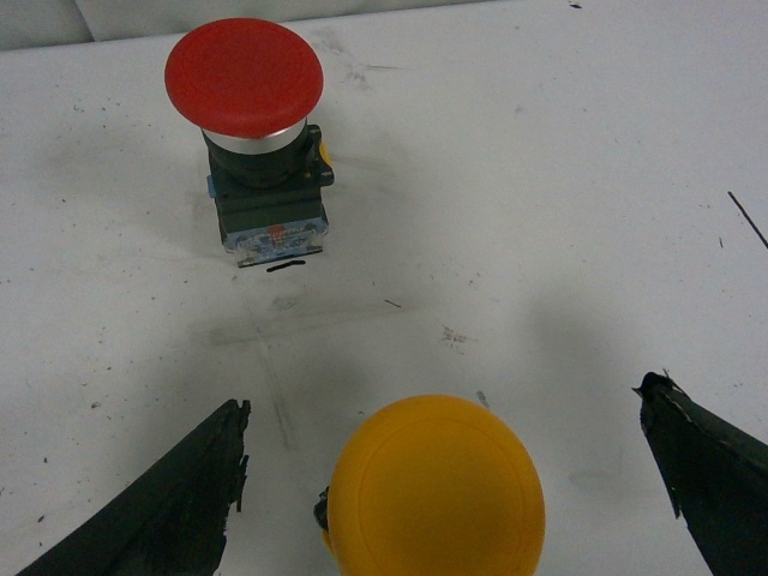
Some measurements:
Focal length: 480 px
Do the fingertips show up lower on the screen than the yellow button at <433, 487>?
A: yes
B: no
B
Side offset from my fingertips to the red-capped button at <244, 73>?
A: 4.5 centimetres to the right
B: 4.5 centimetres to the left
B
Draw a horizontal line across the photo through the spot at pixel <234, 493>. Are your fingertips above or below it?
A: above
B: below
A
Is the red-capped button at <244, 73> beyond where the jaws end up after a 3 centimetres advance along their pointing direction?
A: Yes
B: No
A
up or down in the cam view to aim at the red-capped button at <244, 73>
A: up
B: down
A
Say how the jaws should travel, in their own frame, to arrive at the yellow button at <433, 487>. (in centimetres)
0.1 centimetres to the right, 0.0 centimetres down, 2.2 centimetres back.
